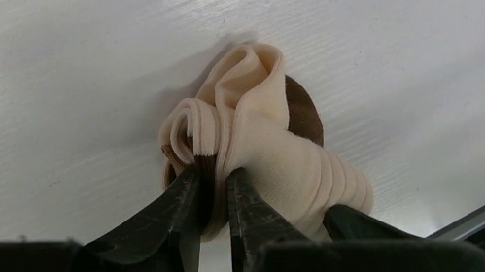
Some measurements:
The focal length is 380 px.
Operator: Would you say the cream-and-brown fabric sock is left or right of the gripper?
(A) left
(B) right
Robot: (B) right
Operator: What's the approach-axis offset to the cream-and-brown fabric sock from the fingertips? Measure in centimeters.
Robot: 0.7 cm
